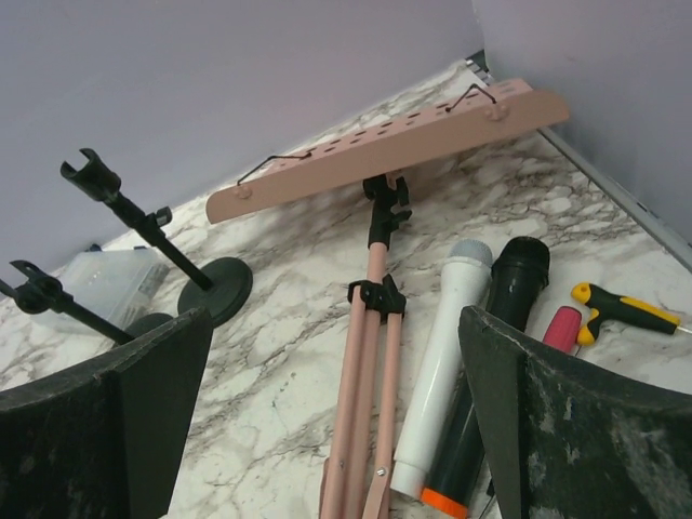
Give an estimate of the distance between the spot at pixel 675,158 and the microphones at 443,368.
(A) 7.8 inches (B) 10.9 inches
B
Please give distance of the spot at pixel 283,51 from the yellow-and-black screwdriver at 622,308.
(A) 79.1 inches (B) 22.7 inches (C) 34.4 inches (D) 52.2 inches
B
distance from camera to the spot at pixel 571,90?
(A) 5.5 inches (B) 2.9 inches (C) 19.4 inches (D) 10.3 inches
C
I wonder if the yellow-and-black screwdriver at 622,308 is further away from the camera than the spot at pixel 283,51.
(A) No (B) Yes
A
Need the farther of the microphones at 443,368 and the spot at pixel 108,154 from the camera.
(A) the spot at pixel 108,154 (B) the microphones at 443,368
A
What is the distance between the camera and the spot at pixel 675,158?
(A) 14.6 inches (B) 56.8 inches (C) 28.8 inches (D) 7.4 inches
A
